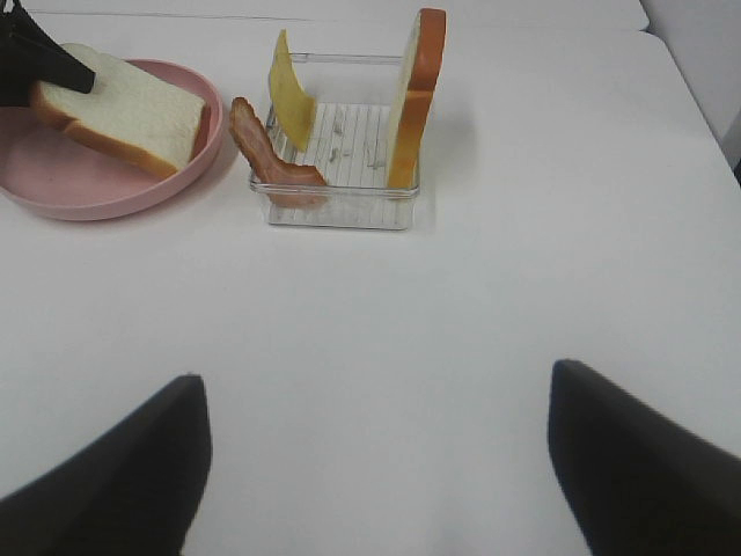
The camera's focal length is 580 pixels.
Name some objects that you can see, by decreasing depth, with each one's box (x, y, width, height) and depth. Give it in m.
1. yellow cheese slice: [269, 29, 47, 123], 0.534 m
2. pink plate: [0, 60, 223, 160], 0.514 m
3. brown bacon strip: [229, 97, 98, 112], 0.437 m

